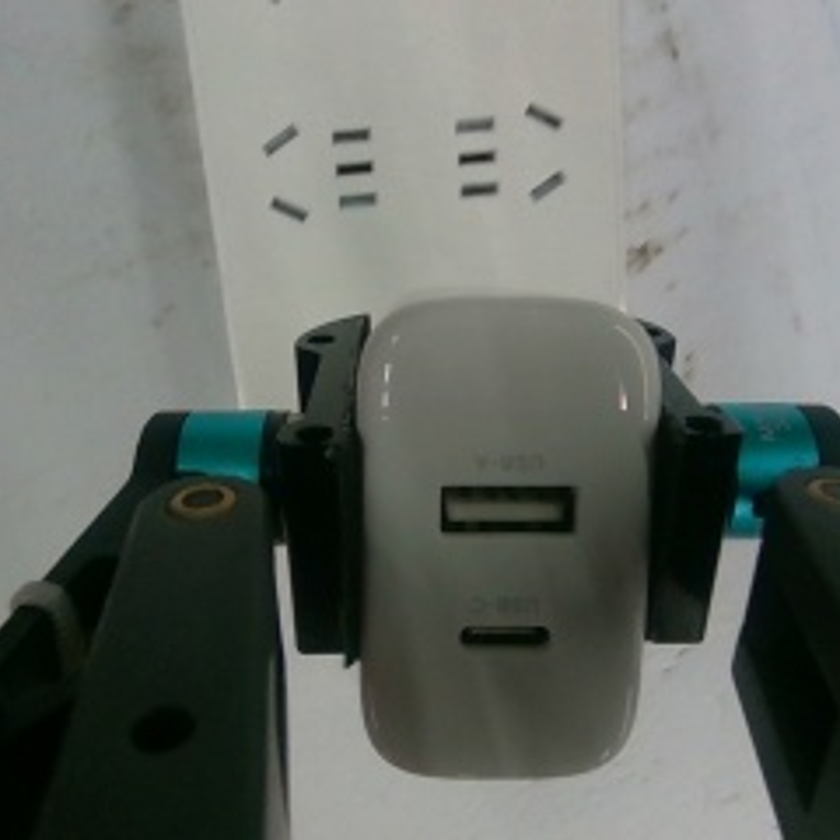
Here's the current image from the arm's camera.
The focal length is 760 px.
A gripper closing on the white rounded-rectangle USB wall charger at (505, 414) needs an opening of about 3 cm.
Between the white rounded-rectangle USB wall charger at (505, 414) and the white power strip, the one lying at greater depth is the white power strip.
